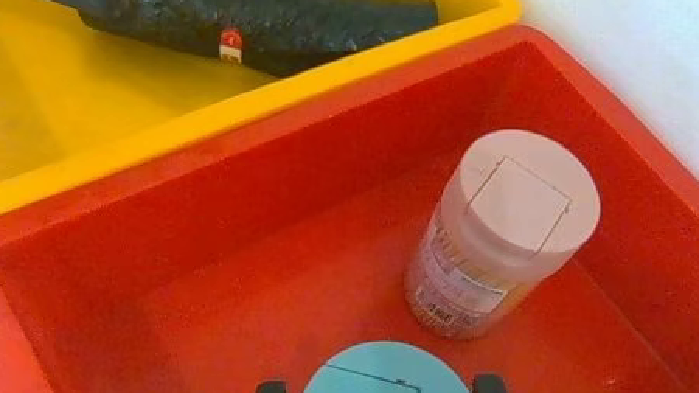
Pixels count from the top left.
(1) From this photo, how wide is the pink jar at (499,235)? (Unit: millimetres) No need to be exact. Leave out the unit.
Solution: 45
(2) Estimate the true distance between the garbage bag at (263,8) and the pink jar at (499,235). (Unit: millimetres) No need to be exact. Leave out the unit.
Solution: 165
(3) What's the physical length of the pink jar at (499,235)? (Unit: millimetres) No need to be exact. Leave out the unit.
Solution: 86
